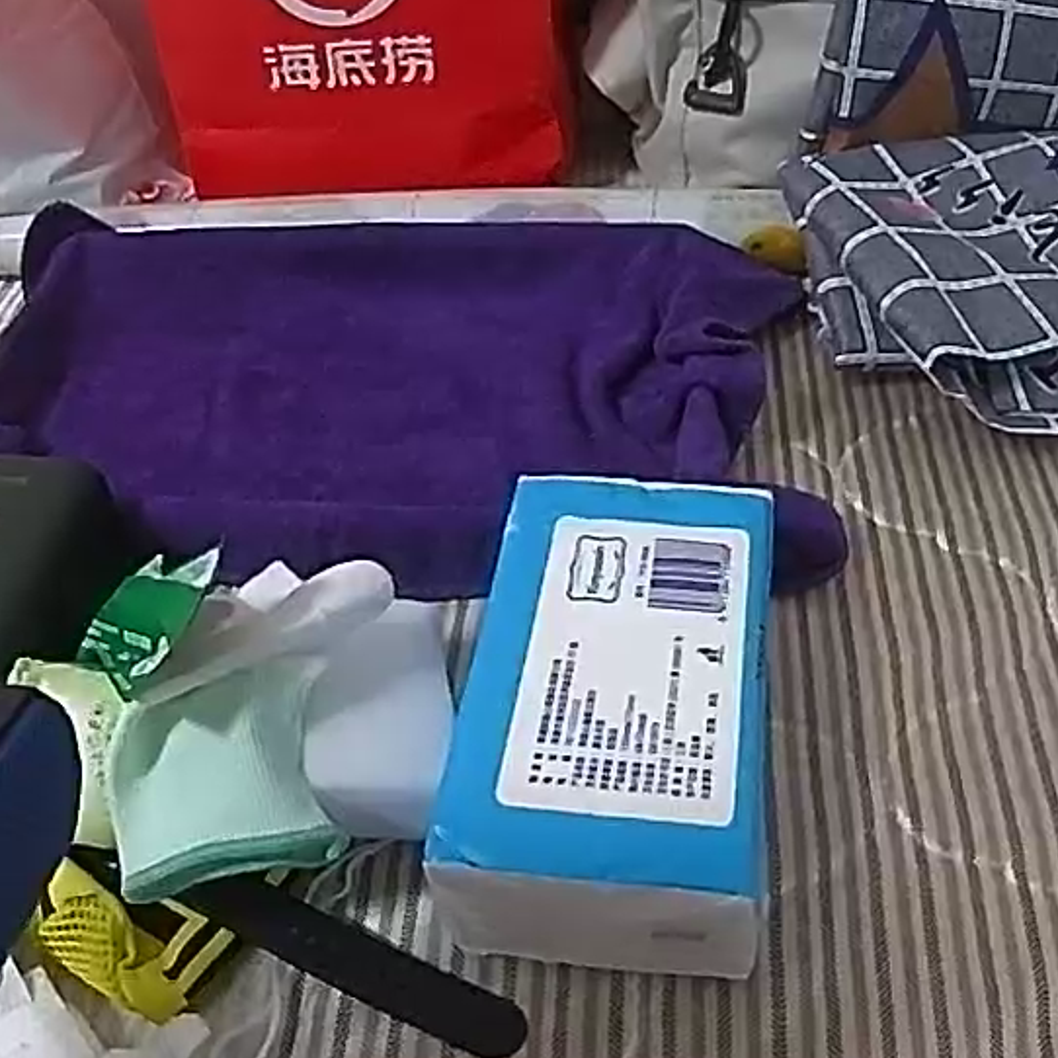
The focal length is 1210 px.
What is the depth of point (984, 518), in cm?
47.2
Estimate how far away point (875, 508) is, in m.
0.482
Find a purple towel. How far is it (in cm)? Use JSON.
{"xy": [346, 379], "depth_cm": 55.5}
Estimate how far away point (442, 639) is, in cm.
41.9
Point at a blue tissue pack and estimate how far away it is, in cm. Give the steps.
Pixel: (610, 721)
Edges: (455, 716), (767, 736)
Span in the image = √((767 - 455)² + (736 - 716)²) = 313 px
Physical span ≈ 8.9 cm
Depth = focal length × physical span / span in the image = 1210 × 8.9 / 313 = 34.4 cm
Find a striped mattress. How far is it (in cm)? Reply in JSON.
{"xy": [1049, 594], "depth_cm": 44.0}
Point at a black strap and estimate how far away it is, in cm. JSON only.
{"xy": [395, 965], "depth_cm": 32.3}
